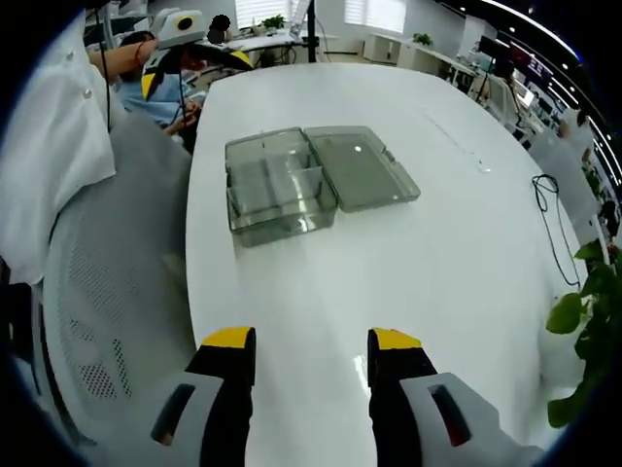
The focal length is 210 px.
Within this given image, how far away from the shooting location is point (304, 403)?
0.506 ft

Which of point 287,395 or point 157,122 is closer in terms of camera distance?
point 287,395

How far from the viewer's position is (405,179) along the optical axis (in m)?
0.250

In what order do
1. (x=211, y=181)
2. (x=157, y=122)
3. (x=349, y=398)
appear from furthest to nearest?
(x=157, y=122) > (x=211, y=181) > (x=349, y=398)

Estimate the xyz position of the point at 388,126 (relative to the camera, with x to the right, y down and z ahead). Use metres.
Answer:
(0.160, -0.232, 0.363)

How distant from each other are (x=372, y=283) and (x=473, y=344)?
0.165 m

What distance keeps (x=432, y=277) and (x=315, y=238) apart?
15.2 centimetres

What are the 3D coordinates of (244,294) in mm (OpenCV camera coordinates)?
(-72, 60, 207)

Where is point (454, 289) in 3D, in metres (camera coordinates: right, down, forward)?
(0.178, 0.063, 0.206)

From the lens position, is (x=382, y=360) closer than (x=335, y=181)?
Yes

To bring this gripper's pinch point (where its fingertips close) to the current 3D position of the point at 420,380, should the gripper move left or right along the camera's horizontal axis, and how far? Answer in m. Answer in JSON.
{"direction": "right", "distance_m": 0.034}

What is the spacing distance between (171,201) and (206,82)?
3.777 metres

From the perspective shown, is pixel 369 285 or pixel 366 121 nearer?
pixel 369 285

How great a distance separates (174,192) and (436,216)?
0.407 meters

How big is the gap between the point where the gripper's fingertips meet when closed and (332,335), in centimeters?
7.4

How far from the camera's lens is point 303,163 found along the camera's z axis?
28.4 centimetres

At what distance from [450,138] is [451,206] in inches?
9.51

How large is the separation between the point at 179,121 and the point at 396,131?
0.843 metres

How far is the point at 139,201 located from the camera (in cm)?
20.7

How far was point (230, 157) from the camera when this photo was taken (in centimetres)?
26.3

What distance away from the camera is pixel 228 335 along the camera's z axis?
0.087m

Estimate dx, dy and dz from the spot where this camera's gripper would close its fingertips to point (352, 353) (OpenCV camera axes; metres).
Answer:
(0.037, 0.052, 0.053)

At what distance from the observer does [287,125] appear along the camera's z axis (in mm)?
356

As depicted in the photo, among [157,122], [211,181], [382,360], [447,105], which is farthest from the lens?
[157,122]

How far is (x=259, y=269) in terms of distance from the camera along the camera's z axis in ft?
0.724

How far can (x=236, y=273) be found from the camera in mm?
218

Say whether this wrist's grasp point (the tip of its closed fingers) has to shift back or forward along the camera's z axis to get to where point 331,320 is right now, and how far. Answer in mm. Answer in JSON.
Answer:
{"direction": "forward", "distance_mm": 70}
